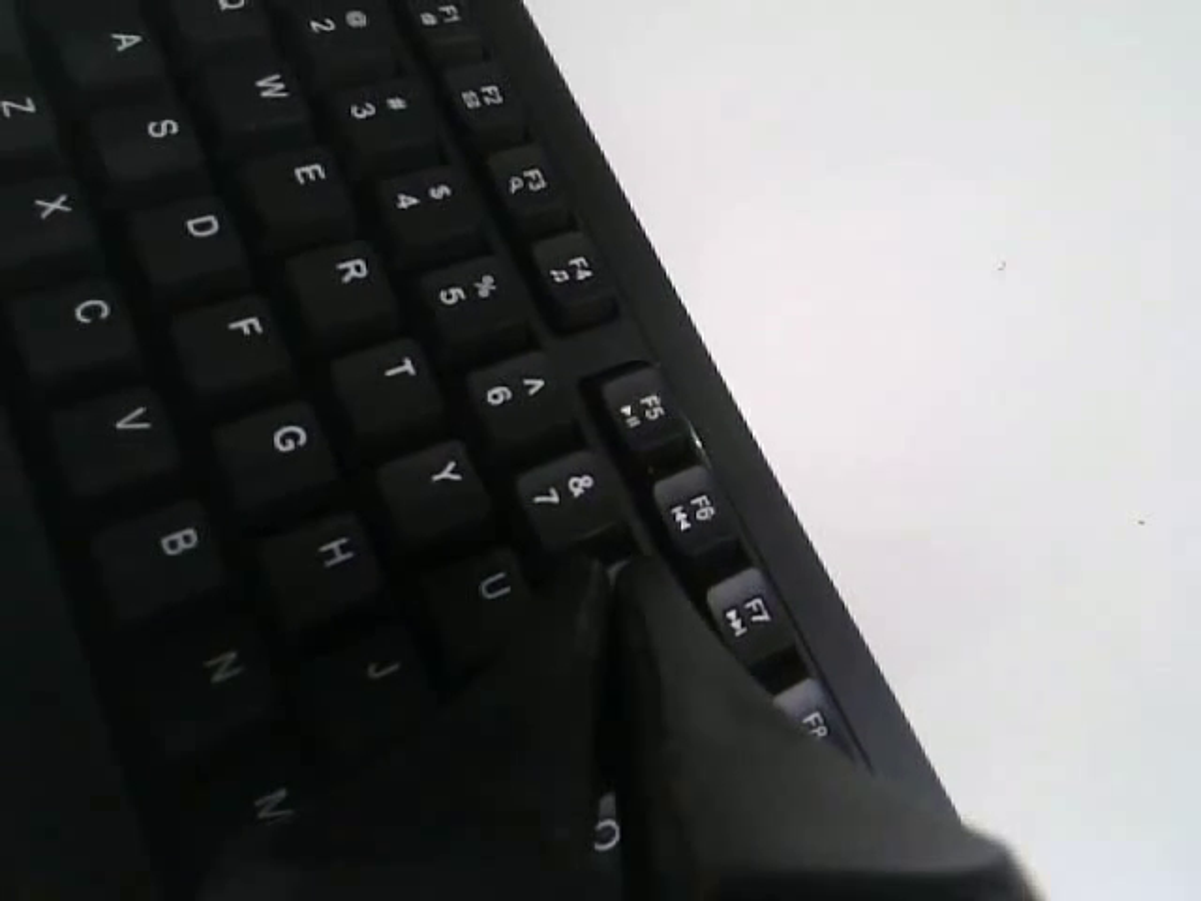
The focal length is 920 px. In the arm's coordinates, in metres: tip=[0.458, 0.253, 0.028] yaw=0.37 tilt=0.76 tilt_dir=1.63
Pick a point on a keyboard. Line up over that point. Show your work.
Keyboard: at (357, 357)
Going straight down, the gripper lands at: (566, 684)
Error right in the image ≈ -0.035 m
Error up in the image ≈ 0.049 m
Image right, in the arm's axes = (cos(yaw), sin(yaw)) = (cos(0.37), sin(0.37)) = (0.932, 0.362)
Image up, in the arm's axes = (-sin(yaw), cos(yaw)) = (-0.362, 0.932)
Move = error right × image right + error up × image up = -0.035 × (0.932, 0.362) + 0.049 × (-0.362, 0.932) = (-0.050, 0.033) m
Goal = tip + move = (0.458, 0.253) + (-0.050, 0.033) = (0.408, 0.286) m
Distance to move = √((-0.050)² + 0.033²) = 0.060 m
Lined up before the move (within 0.02 m)? 0.060 ≥ 0.02, so no
